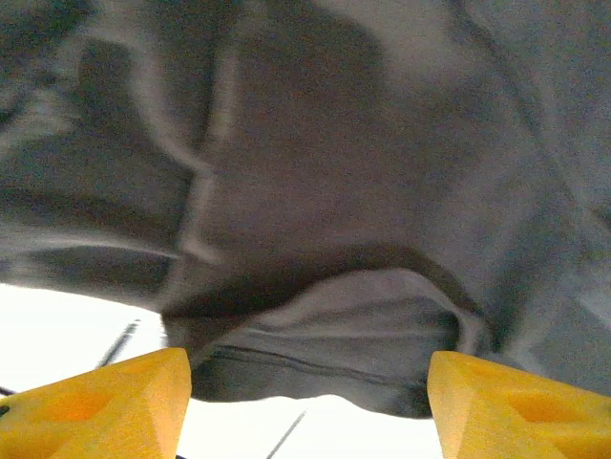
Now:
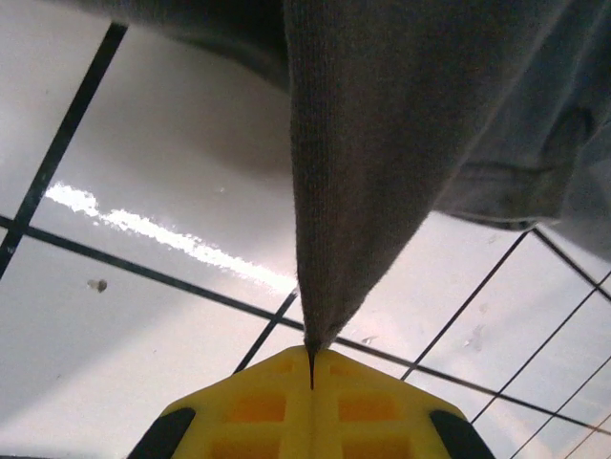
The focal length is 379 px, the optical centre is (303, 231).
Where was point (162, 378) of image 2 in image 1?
out of view
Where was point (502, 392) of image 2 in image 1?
out of view
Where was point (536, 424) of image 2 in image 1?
out of view
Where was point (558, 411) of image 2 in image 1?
out of view
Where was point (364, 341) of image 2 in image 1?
out of view
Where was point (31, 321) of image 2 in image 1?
out of view
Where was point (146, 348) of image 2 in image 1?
out of view
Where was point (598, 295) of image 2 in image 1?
out of view
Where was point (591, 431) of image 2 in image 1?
out of view
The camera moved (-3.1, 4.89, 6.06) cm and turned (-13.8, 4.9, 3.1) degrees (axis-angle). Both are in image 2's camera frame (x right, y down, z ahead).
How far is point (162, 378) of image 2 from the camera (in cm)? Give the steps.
Match in image 1: out of view, so can't triangulate
Depth ~ 16.0 cm
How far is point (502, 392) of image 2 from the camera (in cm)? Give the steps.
Match in image 1: out of view, so can't triangulate
Depth ~ 27.1 cm
